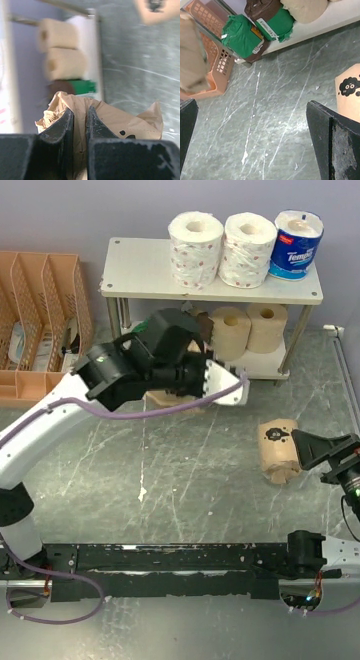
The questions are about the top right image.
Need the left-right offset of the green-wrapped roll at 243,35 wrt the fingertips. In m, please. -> left by 0.04
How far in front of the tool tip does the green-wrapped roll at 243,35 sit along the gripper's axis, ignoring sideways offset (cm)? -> 39
